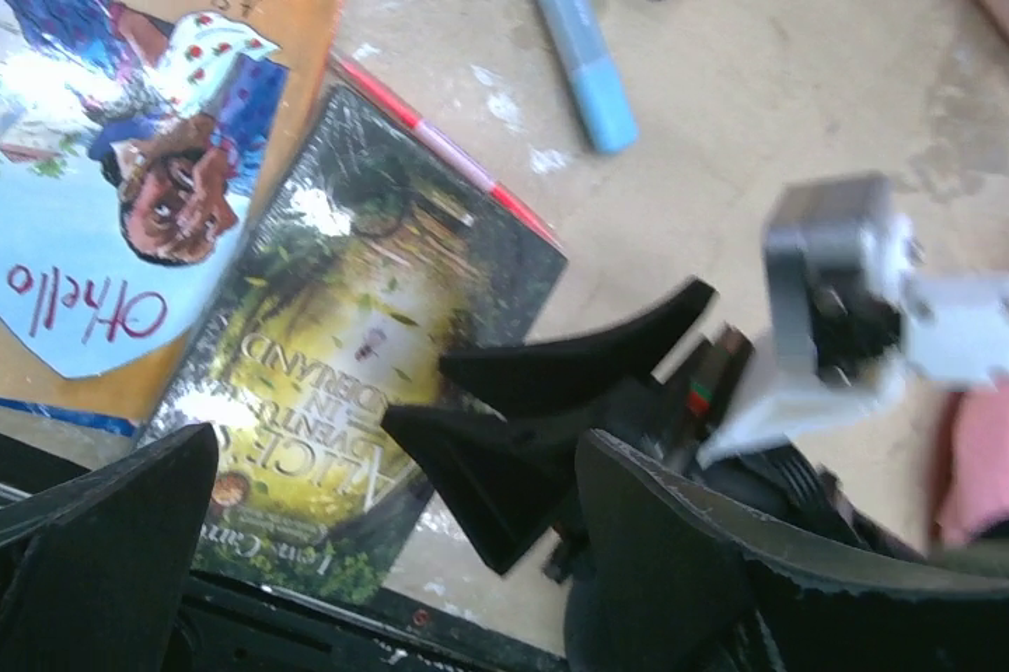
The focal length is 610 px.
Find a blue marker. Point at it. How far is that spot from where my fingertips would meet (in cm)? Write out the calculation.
Where the fingertips would meet: at (395, 438), depth ≈ 14.8 cm
Blue marker: at (585, 55), depth ≈ 29.9 cm
Forward = object depth - fingertip depth = 29.9 - 14.8 = 15.1 cm
Right of the fingertips ≈ 8.7 cm
Down from the fingertips ≈ -16.6 cm
Distance = sqrt(forward^2 + right^2 + down^2) = sqrt(15.1^2 + 8.7^2 + (-16.6)^2) = 24.1 cm
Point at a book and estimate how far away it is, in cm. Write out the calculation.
Location: (390, 269)
Edges: (226, 573), (453, 169)
Apparent span = sqrt((453 - 226)^2 + (573 - 169)^2) = 463 px
True span ≈ 21.6 cm
Depth = focal length * true span / apparent span = 610 * 21.6 / 463 = 28.5 cm
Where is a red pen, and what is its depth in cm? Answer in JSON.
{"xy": [481, 178], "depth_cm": 30.5}
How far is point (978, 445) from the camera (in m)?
0.41
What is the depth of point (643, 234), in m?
0.35
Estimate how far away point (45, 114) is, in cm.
22.5
